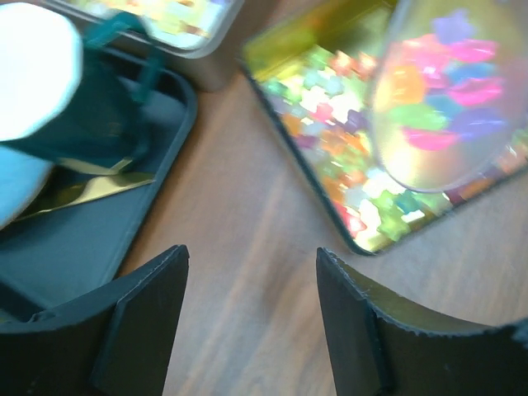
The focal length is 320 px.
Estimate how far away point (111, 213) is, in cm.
27.8
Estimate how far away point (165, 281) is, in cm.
11.4
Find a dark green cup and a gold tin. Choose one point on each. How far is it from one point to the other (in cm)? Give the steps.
Dark green cup: pixel (97, 135), depth ≈ 21.0 cm
Gold tin: pixel (206, 59), depth ≈ 24.3 cm
Offset across the image ≈ 9.2 cm
Depth offset = 24.3 - 21.0 = 3.3 cm
Total distance = sqrt(offset across the image^2 + depth offset^2) = sqrt(9.2^2 + 3.3^2) = 9.8 cm
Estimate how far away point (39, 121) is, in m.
0.172
